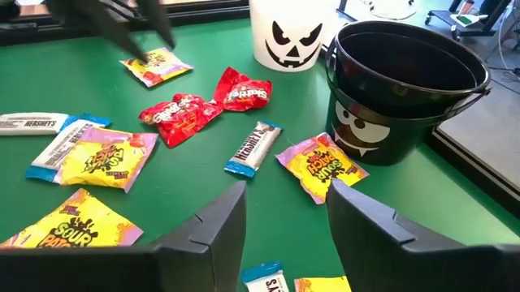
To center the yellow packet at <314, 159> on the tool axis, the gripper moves 44 millimeters to the right and 60 millimeters down.
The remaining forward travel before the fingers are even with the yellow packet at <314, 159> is 175 millimeters.
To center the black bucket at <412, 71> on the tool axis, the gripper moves 173 millimeters to the right and 29 millimeters up.
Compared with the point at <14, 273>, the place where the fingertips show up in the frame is higher.
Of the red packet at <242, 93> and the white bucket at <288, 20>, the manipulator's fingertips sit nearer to the red packet.
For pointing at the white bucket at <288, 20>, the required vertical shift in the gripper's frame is up.
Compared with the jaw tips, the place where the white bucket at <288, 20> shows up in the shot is higher.
